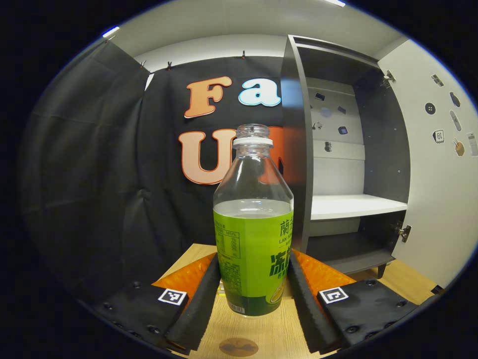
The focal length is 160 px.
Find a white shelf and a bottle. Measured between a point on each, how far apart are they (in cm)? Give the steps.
White shelf: pixel (356, 205), depth ≈ 35.0 cm
Bottle: pixel (253, 219), depth ≈ 9.4 cm
Difference in the image plane ≈ 27.6 cm
Depth difference = 35.0 − 9.4 = 25.6 cm
Straight-line distance = √(difference in the image plane² + depth difference²) = √(27.6² + 25.6²) = 37.6 cm
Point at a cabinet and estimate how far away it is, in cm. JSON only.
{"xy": [349, 165], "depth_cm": 56.3}
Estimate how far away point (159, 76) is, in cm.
69.4
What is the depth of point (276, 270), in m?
0.099
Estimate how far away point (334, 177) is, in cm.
57.5
